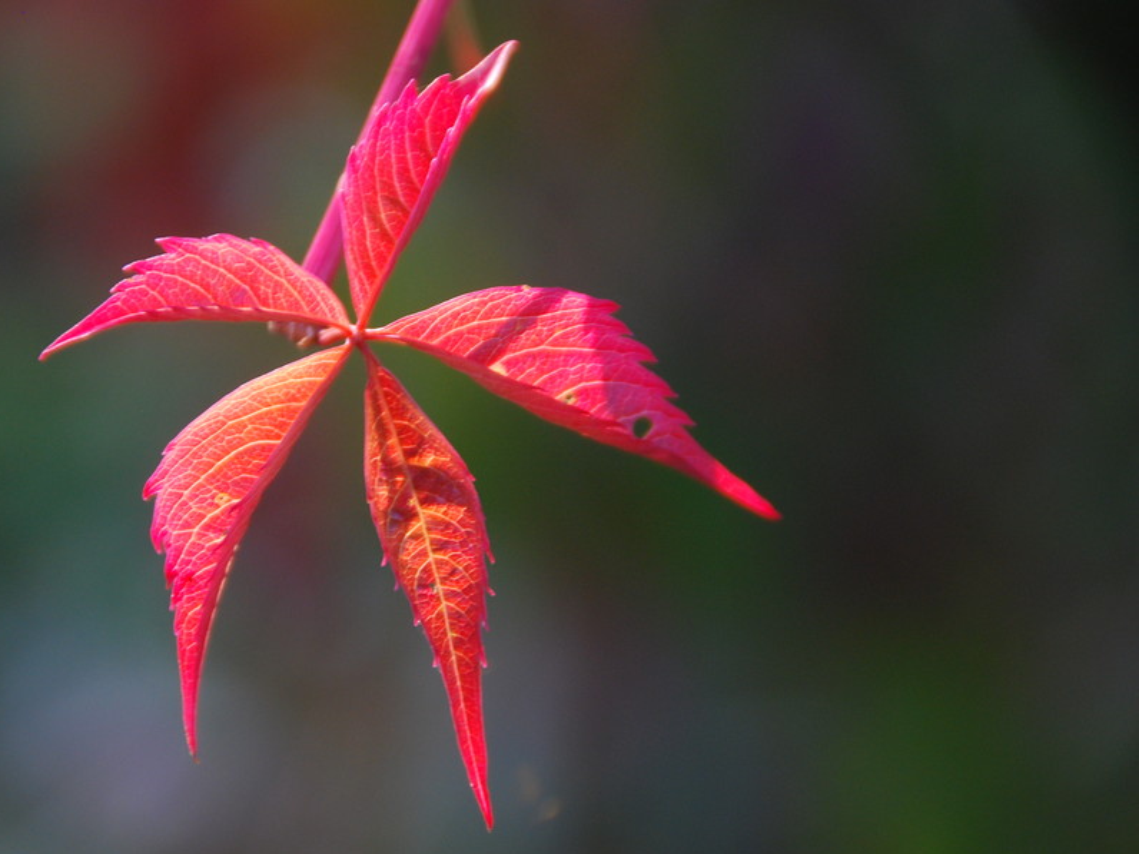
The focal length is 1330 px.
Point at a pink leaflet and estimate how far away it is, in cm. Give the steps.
Position in the image: (432, 551)
Edge pixels: (372, 358), (492, 821)
Size in the image = sqrt((492 - 372)^2 + (821 - 358)^2) = 478 px
Real size: about 6.0 cm
Depth = focal length * real size / size in the image = 1330 * 6.0 / 478 = 16.7 cm
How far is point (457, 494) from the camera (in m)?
0.167
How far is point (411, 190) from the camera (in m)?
0.158
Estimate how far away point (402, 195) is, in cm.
15.9
